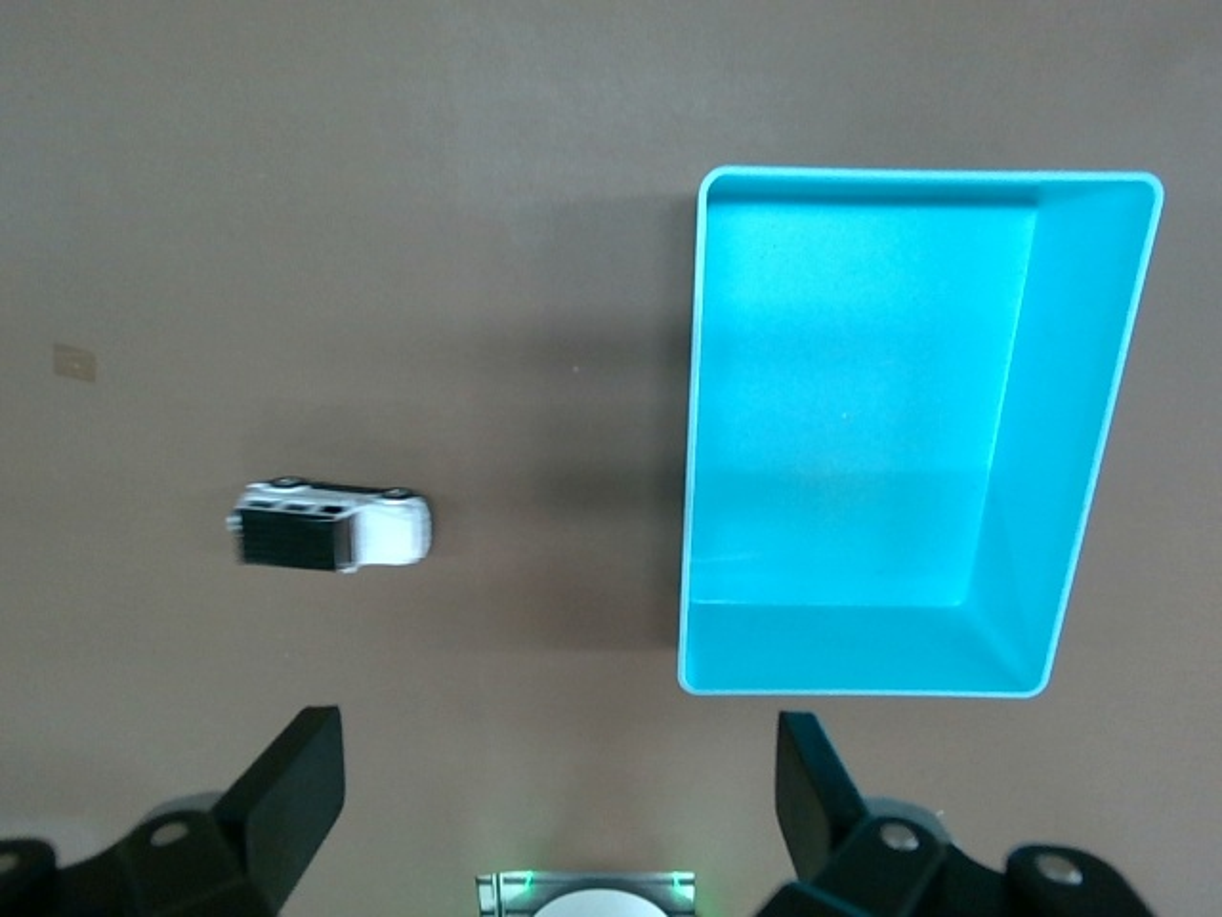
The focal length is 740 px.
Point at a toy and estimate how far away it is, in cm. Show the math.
Location: (329, 530)
Edge pixels: (228, 518), (429, 536)
Span in pixels = sqrt((429 - 228)**2 + (536 - 518)**2) = 202 px
True span ~ 13.2 cm
Distance from the camera = focal length * true span / span in pixels = 740 * 13.2 / 202 = 48.4 cm
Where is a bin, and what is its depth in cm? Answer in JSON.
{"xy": [1077, 440], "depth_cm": 43.8}
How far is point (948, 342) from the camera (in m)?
0.51
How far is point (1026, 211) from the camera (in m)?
0.48
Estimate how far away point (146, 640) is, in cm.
58.7
